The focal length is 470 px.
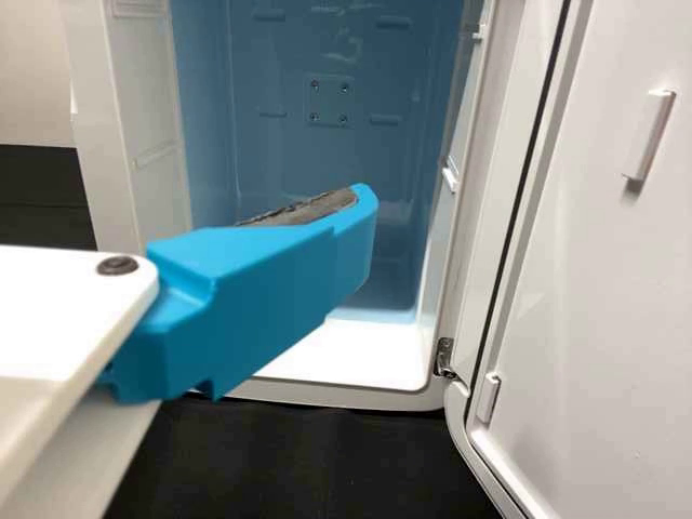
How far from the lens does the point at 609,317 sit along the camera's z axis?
0.212m

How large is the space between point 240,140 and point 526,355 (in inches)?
13.76

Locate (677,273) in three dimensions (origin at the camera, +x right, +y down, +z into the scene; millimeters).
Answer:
(128, 5, 181)

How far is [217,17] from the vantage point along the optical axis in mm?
419

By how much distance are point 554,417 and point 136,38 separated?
1.075 ft

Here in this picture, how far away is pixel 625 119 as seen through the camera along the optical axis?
0.640ft

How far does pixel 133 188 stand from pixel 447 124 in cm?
21.6

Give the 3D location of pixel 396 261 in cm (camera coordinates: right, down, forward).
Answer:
(6.2, 0.1, 53.3)

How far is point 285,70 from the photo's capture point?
45.0 cm

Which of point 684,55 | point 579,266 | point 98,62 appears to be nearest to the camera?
point 684,55

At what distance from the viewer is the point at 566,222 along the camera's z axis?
22.8 centimetres

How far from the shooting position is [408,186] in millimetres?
500

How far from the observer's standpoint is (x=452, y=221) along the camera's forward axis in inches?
11.65

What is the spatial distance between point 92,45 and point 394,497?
329 mm

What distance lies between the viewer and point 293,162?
49.3cm

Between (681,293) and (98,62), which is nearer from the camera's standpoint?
(681,293)

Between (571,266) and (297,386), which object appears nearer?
(571,266)

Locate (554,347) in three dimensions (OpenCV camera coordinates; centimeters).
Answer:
(11.0, 4.5, 24.5)

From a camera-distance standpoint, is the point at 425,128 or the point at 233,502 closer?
the point at 233,502

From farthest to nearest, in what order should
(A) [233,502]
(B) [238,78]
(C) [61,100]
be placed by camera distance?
(C) [61,100] → (B) [238,78] → (A) [233,502]

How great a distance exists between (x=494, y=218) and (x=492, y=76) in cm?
7.7

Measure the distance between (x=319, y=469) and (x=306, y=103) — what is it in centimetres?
32.9

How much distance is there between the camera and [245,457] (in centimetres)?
33.5
